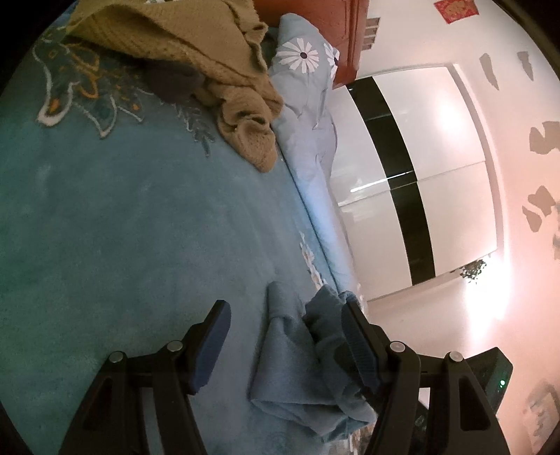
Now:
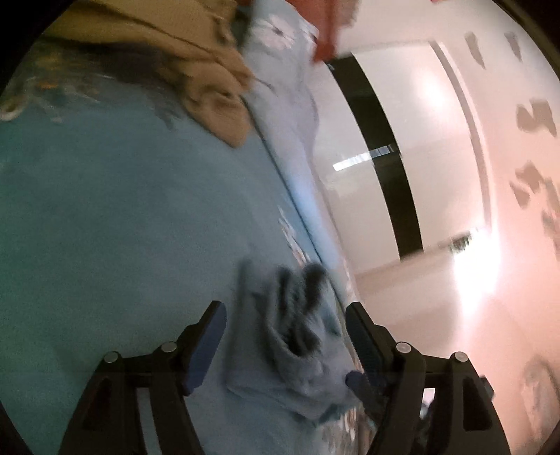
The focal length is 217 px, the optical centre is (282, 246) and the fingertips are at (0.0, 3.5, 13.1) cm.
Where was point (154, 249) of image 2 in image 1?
[182, 265]
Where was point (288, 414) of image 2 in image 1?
[301, 429]
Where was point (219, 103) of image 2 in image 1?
[252, 128]
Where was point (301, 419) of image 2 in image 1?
[312, 434]
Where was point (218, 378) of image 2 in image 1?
[244, 392]
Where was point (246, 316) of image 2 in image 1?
[271, 337]
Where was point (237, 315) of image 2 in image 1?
[262, 335]
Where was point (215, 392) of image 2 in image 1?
[239, 405]
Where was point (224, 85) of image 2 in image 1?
[258, 111]
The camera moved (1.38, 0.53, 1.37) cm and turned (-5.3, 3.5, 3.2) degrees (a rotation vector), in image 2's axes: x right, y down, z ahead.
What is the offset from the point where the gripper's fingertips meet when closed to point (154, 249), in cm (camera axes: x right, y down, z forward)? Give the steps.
In image 1: (182, 265)
Lens distortion: too large to triangulate
Estimated depth: about 12.0 cm
Right of the camera: about -8.1 cm
Down from the camera: about 0.2 cm
Offset = (right, down, depth) - fingertips = (-8.1, 0.2, 12.0) - (0.0, 3.5, 13.1) = (-8.1, -3.3, -1.1) cm
Would the fingertips close on that exact spot? no
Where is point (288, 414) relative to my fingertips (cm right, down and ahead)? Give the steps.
In image 1: (301, 429)
Lens distortion: too large to triangulate
Estimated depth: about 16.8 cm
Right of the camera: about 0.6 cm
Down from the camera: about 16.8 cm
Offset = (right, down, depth) - fingertips = (0.6, 16.8, 16.8) - (0.0, 3.5, 13.1) = (0.6, 13.3, 3.7) cm
Would the fingertips close on that exact spot? no
